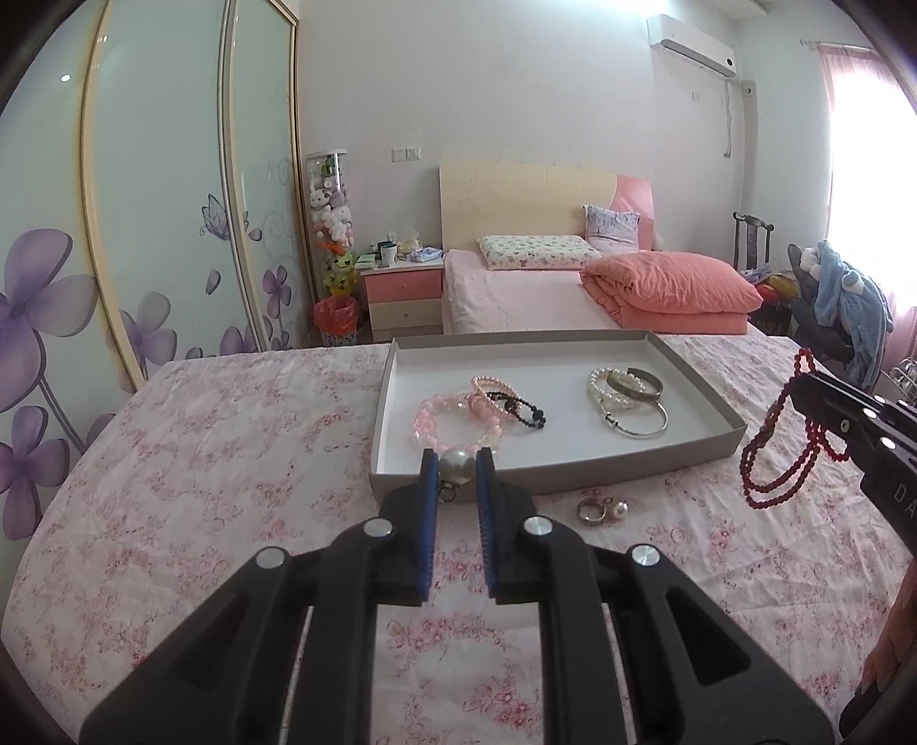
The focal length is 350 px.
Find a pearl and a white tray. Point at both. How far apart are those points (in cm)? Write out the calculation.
Pearl: pixel (457, 464), depth ≈ 12.1 cm
White tray: pixel (431, 365), depth ≈ 39.3 cm
Gap across the image ≈ 5.0 cm
Depth gap = 39.3 − 12.1 = 27.2 cm
Total distance = √(gap across the image² + depth gap²) = √(5.0² + 27.2²) = 27.7 cm
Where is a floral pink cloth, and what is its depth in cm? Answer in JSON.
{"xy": [234, 456], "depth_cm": 27.5}
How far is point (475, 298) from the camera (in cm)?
143.0
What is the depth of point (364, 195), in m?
1.931
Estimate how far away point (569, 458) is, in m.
0.271
